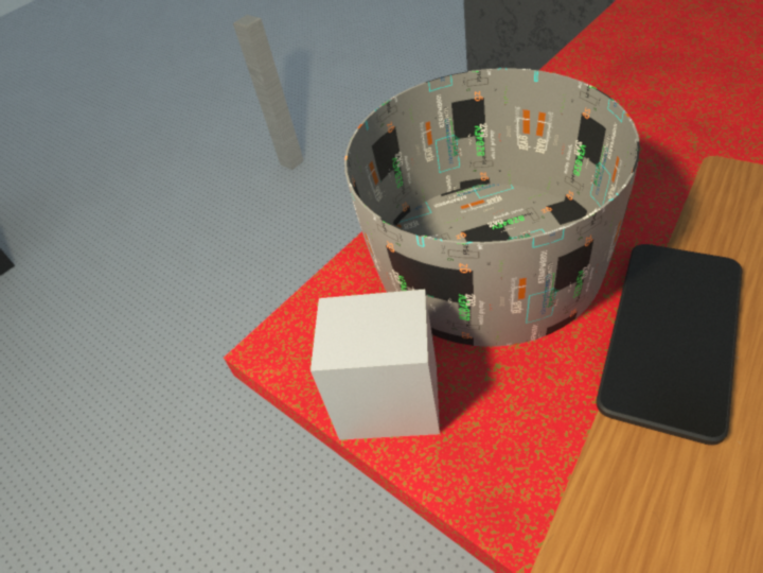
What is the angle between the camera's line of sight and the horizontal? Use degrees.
47 degrees
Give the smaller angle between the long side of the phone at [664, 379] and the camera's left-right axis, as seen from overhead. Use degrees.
66 degrees
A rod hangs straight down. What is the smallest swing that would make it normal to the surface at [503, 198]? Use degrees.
0 degrees
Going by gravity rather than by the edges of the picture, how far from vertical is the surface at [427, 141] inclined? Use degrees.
4 degrees
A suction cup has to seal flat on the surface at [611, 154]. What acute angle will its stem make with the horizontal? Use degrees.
3 degrees
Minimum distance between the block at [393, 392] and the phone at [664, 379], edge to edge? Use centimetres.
10.3 centimetres
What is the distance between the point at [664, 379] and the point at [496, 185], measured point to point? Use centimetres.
23.5 centimetres
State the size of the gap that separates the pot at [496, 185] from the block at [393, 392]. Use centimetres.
1.5 centimetres
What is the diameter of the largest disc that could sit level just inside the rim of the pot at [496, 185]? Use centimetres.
19.6 centimetres
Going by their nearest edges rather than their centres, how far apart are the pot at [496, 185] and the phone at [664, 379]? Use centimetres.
1.4 centimetres
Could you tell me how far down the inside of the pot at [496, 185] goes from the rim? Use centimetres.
10.8 centimetres
